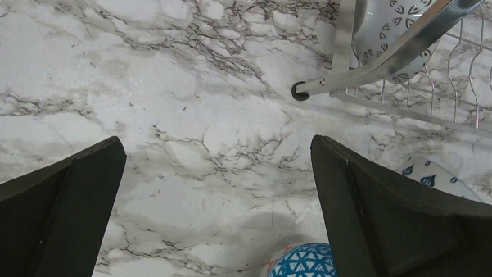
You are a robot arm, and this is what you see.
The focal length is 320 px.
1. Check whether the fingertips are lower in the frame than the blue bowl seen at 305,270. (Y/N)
N.
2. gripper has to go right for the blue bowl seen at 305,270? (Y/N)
Y.
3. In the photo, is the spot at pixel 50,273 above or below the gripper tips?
Below.
